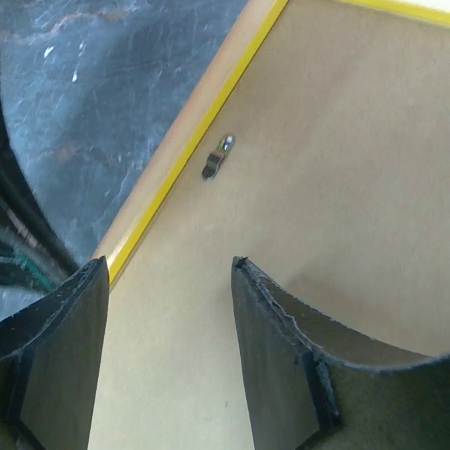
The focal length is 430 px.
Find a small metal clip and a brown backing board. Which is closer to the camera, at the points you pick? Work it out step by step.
Small metal clip: at (218, 154), depth: about 20.6 cm
Brown backing board: at (401, 192), depth: about 16.3 cm
Depths: 16.3 < 20.6
Answer: brown backing board
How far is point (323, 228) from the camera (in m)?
0.175
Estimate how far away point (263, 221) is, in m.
0.191
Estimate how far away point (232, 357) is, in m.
0.183
